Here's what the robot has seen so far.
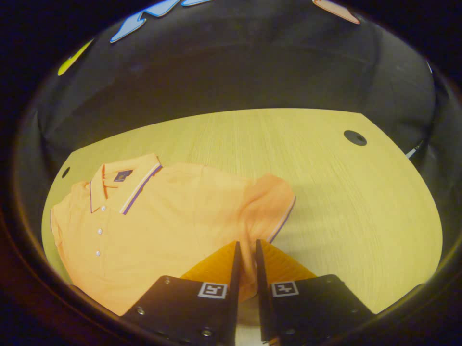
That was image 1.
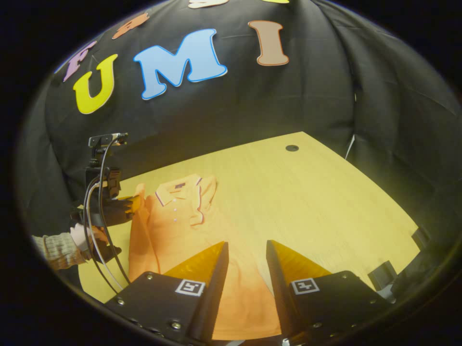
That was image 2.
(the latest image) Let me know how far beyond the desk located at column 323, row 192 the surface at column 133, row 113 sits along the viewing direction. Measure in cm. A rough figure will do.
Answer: ~17 centimetres
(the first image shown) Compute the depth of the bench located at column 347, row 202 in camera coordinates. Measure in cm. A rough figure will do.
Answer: ~14 centimetres
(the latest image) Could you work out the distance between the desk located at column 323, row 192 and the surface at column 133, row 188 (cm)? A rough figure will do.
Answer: ~76 centimetres
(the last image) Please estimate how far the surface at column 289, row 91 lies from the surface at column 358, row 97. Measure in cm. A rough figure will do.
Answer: ~32 centimetres
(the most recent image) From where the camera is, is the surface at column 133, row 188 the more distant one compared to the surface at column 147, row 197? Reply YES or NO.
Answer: YES
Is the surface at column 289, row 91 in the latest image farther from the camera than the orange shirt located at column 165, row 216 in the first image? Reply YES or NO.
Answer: YES
